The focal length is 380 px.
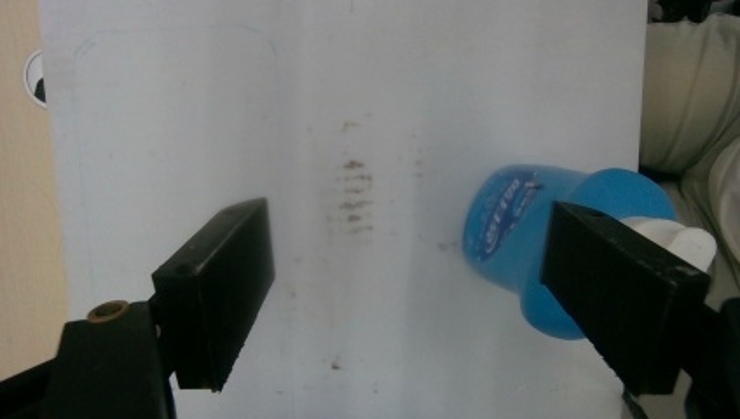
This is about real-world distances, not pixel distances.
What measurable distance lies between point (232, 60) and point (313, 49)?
0.224 feet

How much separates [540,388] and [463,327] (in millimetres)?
89

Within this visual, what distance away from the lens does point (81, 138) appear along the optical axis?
32.6 centimetres

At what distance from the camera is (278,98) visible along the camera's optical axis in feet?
1.042

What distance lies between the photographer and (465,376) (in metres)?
0.335

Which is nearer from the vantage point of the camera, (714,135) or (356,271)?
(356,271)

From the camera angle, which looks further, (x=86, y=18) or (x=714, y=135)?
(x=714, y=135)

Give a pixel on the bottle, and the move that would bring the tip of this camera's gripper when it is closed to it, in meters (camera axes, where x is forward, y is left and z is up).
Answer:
(513,236), offset (0.099, -0.071, -0.008)

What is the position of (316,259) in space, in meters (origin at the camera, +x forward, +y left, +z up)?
(0.330, 0.047, -0.043)

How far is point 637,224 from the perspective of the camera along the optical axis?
12.6cm

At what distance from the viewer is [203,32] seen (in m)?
0.315

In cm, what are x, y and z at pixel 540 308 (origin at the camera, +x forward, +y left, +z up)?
(18.1, -8.1, -4.7)

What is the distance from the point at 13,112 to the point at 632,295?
0.480 metres

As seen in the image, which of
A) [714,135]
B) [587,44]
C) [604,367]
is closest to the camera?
[587,44]

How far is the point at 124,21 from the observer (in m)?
0.316

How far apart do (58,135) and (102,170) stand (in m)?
0.048

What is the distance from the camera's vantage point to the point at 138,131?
32.4 centimetres

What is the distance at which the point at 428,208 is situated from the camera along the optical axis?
322 millimetres
